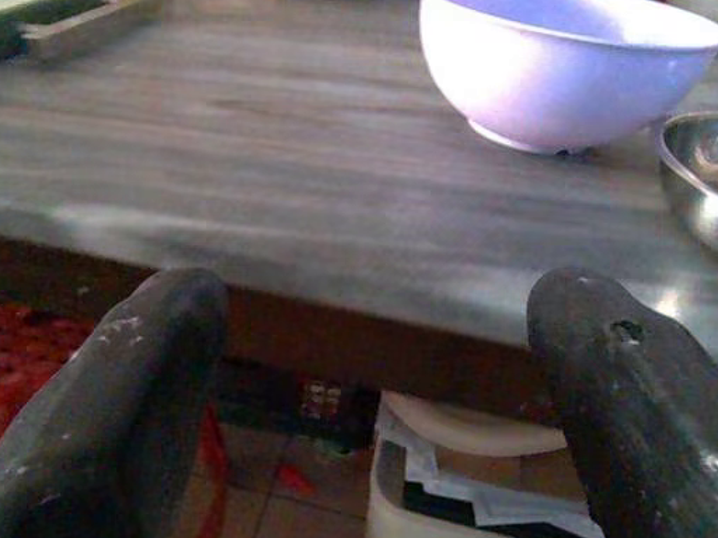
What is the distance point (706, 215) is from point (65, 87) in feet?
0.97

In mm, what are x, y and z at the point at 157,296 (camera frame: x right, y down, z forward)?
(-30, 4, 83)

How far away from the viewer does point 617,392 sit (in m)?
0.07

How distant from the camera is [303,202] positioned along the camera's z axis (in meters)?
0.23

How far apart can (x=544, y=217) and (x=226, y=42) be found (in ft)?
0.84

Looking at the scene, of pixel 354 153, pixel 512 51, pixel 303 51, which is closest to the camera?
pixel 512 51

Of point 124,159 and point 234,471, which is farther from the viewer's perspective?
point 234,471

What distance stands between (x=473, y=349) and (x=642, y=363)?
4.61 inches

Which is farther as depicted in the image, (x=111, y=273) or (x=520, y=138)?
(x=520, y=138)

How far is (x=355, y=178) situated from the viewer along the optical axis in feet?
0.80

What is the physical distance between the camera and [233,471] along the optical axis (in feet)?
2.84

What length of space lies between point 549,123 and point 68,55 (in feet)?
0.89

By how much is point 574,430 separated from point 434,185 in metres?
0.17

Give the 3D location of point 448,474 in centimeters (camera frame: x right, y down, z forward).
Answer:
(9.9, 22.9, 63.7)

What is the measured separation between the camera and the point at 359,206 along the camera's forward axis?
0.23m

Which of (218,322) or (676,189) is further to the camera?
(676,189)

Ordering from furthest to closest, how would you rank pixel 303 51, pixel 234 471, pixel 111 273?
1. pixel 234 471
2. pixel 303 51
3. pixel 111 273

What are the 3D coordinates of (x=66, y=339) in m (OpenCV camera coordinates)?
(-0.247, 0.060, 0.475)

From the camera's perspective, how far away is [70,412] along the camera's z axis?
61 millimetres

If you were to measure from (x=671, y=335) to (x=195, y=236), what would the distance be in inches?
6.41

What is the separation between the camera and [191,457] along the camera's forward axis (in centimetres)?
8.2

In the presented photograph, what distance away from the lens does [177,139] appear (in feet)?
0.84

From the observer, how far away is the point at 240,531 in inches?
31.90
